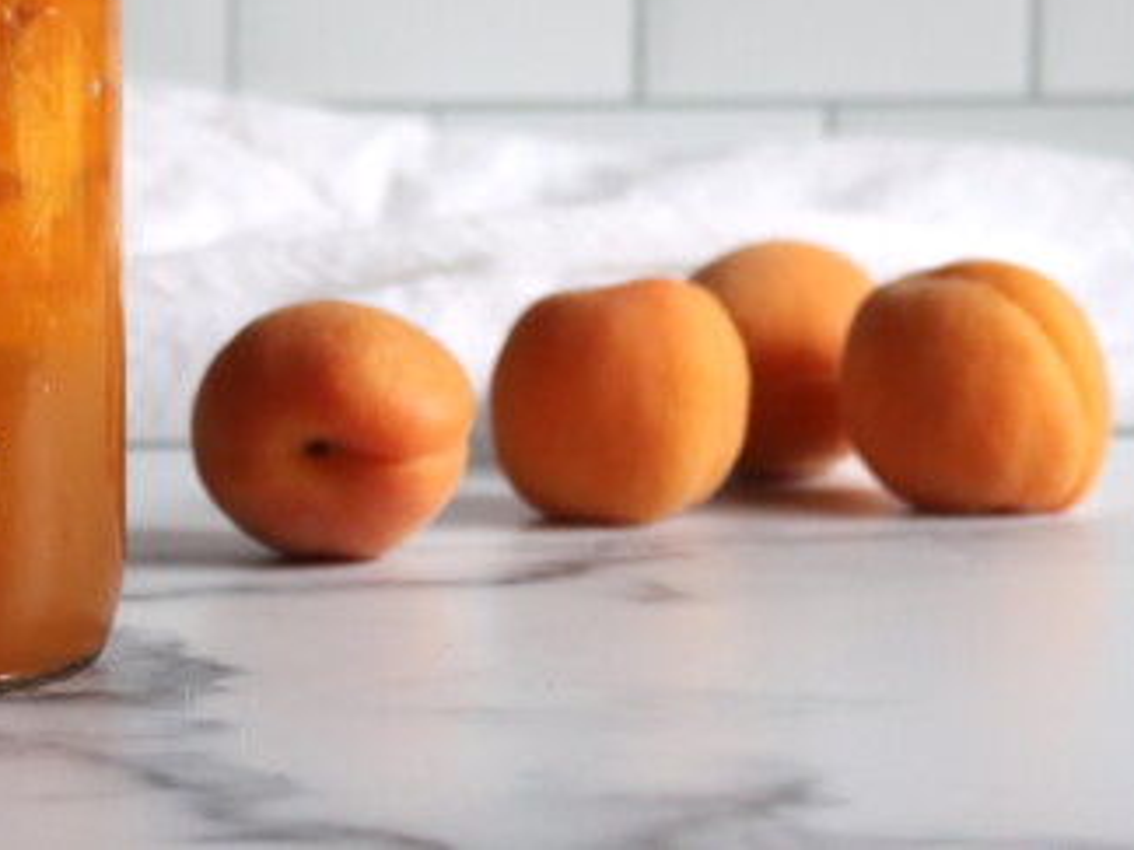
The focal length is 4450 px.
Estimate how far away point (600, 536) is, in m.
0.88
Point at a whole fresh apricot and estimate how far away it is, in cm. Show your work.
Pixel: (330, 428)
Edge pixels: (194, 442), (474, 414)
Span in pixels = √((474 − 194)² + (442 − 414)²) = 281 px
Actual span ≈ 5.3 cm
Distance from the camera = focal length × actual span ÷ span in pixels = 4450 × 5.3 ÷ 281 = 83.9 cm
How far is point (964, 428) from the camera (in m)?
0.89
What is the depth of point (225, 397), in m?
0.84
